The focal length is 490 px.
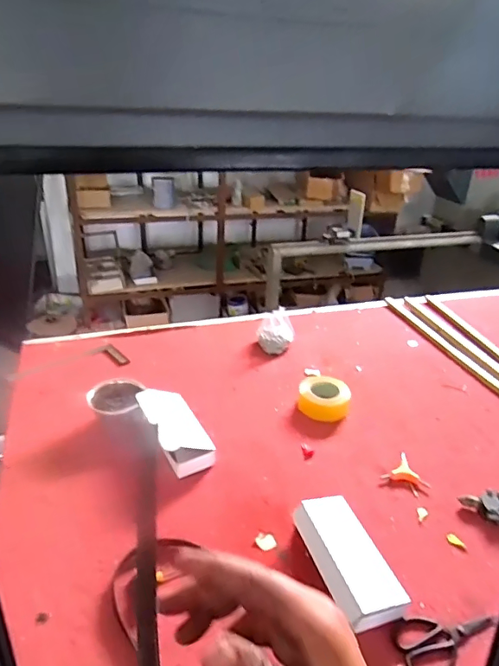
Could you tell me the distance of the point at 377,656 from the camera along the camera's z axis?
2.402 feet

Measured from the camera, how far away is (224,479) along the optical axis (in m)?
1.058

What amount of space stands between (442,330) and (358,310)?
0.333m

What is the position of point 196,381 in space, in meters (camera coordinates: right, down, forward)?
(-0.144, 0.131, 1.333)

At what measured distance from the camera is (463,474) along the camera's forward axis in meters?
1.096

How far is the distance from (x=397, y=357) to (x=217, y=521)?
86.5cm

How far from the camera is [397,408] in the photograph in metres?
1.321

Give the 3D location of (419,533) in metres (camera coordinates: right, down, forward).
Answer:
(0.330, 0.388, 0.946)

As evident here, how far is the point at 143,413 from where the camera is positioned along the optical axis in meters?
1.119

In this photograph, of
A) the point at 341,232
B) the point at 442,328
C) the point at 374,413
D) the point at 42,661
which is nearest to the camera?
the point at 42,661

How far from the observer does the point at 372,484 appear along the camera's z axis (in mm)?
1055

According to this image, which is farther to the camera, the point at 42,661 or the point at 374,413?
the point at 374,413

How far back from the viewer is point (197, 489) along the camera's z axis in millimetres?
1033

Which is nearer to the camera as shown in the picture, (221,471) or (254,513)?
(254,513)

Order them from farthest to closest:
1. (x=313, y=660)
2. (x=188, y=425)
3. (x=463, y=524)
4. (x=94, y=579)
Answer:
(x=188, y=425) > (x=463, y=524) > (x=94, y=579) > (x=313, y=660)

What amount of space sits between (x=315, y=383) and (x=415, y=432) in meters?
0.279

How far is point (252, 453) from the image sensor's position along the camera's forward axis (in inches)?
44.29

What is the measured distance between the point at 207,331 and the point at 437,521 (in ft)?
2.967

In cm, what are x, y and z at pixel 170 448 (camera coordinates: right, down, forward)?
(-16.5, 24.2, 102.5)

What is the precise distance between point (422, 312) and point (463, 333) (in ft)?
0.576

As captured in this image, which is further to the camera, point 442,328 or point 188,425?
point 442,328

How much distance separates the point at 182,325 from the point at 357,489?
2.819 feet

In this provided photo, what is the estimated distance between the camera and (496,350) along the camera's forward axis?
158.8 cm
